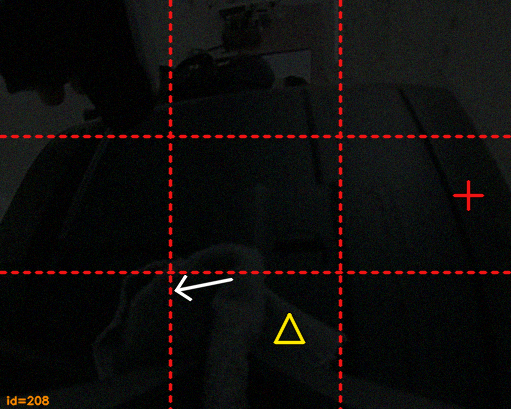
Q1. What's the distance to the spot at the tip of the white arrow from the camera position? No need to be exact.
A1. I'd say 4 inches.

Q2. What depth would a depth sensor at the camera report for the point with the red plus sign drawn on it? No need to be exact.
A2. Looks like 10 inches.

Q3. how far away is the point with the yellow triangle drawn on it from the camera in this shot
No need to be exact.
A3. 4 inches from the camera.

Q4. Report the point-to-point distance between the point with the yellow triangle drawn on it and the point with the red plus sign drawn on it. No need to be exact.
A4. approx 11 inches

